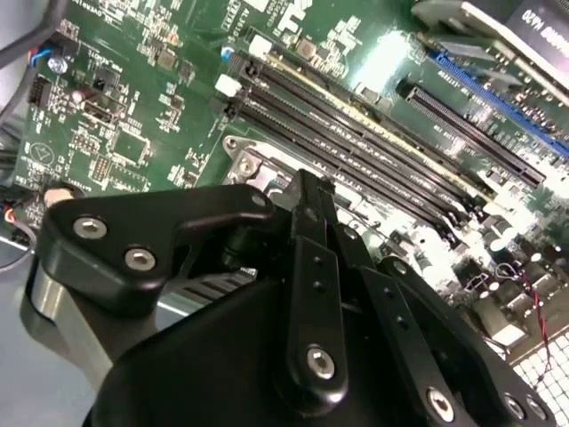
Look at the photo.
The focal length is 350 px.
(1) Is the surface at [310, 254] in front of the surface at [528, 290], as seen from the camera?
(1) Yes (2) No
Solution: (1)
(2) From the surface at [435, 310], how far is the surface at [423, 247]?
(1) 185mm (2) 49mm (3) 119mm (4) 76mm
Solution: (3)
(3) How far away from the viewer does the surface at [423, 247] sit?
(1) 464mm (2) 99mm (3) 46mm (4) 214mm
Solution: (4)
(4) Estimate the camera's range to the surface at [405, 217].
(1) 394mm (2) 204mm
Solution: (2)
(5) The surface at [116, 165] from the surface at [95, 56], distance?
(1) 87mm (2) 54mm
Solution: (2)
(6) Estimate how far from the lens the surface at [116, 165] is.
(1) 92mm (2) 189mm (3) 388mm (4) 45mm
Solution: (2)
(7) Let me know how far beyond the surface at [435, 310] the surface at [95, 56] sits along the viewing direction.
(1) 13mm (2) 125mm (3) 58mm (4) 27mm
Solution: (3)
